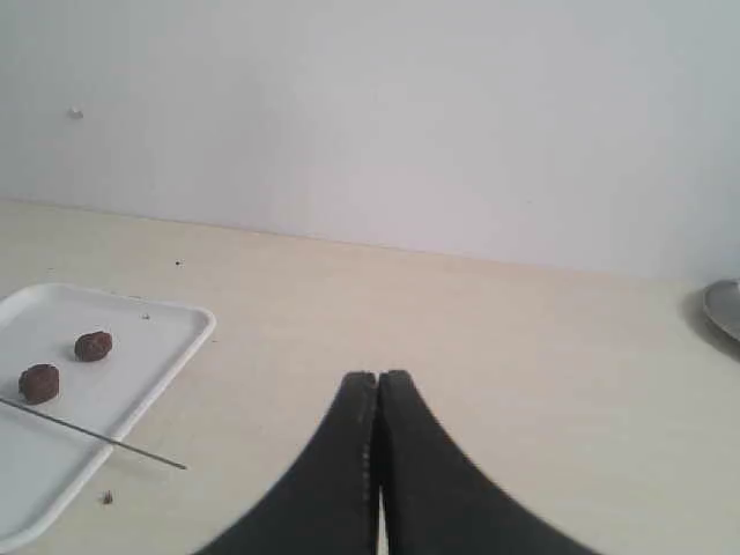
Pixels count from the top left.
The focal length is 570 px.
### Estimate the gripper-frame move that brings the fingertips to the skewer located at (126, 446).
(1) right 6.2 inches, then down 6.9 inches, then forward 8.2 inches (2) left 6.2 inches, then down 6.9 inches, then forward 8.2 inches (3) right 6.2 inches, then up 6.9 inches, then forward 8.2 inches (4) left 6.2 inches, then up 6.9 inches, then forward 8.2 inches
(2)

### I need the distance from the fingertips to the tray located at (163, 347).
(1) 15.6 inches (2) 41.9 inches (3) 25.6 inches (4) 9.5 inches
(1)

